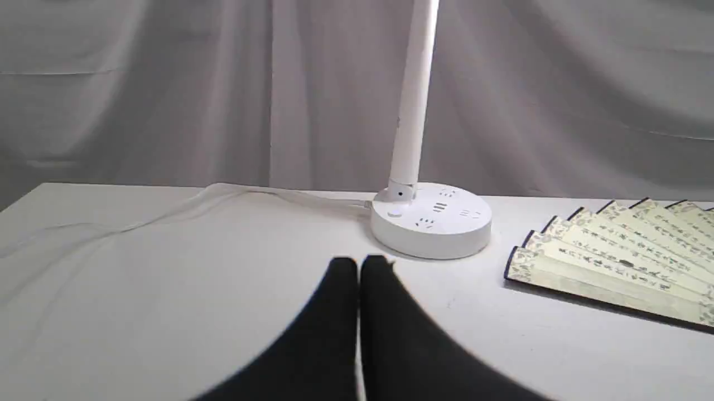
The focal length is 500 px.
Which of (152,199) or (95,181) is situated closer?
(152,199)

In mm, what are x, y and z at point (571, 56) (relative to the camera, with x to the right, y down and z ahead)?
(633, -330, 1454)

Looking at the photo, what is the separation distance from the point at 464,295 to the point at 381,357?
0.450 metres

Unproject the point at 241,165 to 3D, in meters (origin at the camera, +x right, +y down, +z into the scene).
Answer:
(-0.323, -0.018, 1.474)

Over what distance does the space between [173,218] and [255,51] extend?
84.2 centimetres

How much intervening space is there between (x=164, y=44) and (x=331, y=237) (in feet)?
3.353

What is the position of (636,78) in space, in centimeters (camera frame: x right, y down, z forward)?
(81.6, -26.5, 145.0)

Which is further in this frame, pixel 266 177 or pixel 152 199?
pixel 266 177

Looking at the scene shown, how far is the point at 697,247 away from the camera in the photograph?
0.583 metres

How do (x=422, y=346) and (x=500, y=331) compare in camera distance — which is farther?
(x=500, y=331)

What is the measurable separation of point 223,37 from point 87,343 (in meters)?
1.086

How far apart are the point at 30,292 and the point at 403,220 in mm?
383

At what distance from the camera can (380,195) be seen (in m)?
0.638

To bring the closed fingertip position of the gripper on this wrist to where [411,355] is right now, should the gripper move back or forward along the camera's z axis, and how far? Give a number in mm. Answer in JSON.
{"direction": "back", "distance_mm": 48}

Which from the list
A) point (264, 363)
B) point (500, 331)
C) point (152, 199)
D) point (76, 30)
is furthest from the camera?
point (76, 30)

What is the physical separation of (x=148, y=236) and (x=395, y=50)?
37.61 inches

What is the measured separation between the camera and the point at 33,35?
1.405m

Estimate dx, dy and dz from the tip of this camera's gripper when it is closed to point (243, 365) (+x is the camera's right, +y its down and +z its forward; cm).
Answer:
(-8.8, 12.6, 28.2)

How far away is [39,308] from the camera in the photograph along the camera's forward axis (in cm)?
46.1

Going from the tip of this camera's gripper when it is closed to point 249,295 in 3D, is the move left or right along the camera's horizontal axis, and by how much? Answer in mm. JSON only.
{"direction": "left", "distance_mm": 101}

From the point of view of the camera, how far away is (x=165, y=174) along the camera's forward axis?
1.498 m

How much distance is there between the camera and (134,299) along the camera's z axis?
479mm

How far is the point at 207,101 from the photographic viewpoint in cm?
142.5

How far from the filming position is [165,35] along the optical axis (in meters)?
1.383

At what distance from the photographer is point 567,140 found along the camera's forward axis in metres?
1.537

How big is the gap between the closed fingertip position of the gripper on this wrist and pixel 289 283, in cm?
40.3

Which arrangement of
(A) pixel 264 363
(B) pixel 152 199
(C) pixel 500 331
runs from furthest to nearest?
(B) pixel 152 199 > (C) pixel 500 331 > (A) pixel 264 363
